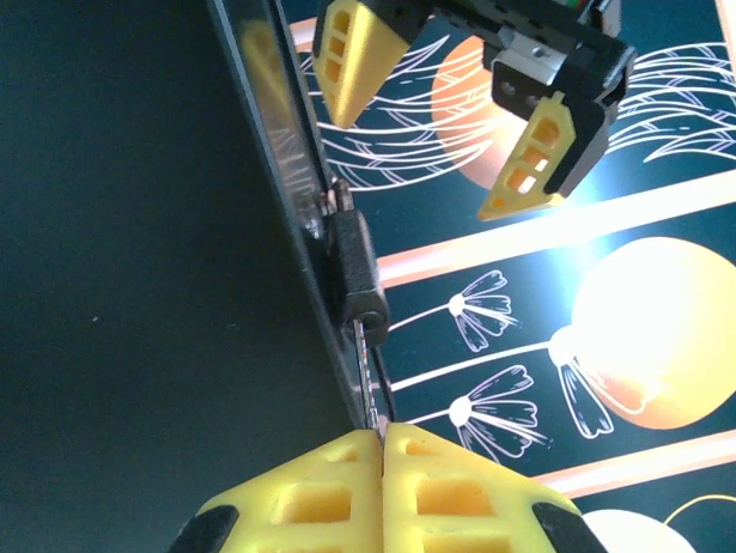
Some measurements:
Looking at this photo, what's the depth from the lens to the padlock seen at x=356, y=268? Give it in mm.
Roughly 123 millimetres

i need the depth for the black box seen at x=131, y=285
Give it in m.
Roughly 0.11 metres

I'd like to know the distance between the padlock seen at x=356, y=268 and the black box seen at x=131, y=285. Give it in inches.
Roughly 2 inches

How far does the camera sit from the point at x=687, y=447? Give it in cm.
Roughly 65 centimetres

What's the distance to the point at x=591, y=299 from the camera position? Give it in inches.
Roughly 26 inches

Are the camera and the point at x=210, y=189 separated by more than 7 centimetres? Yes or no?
Yes

